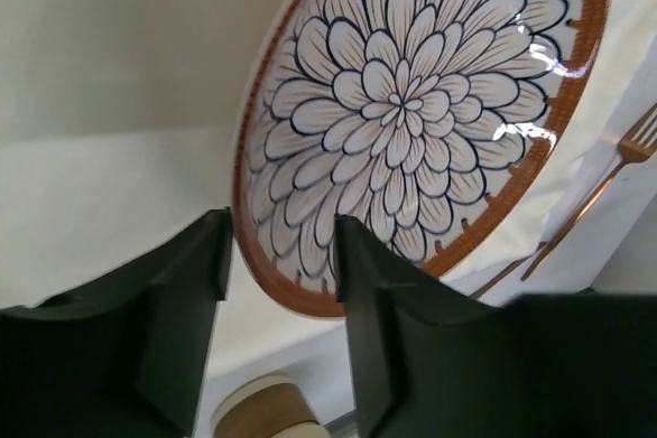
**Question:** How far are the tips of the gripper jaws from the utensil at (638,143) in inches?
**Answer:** 16.3

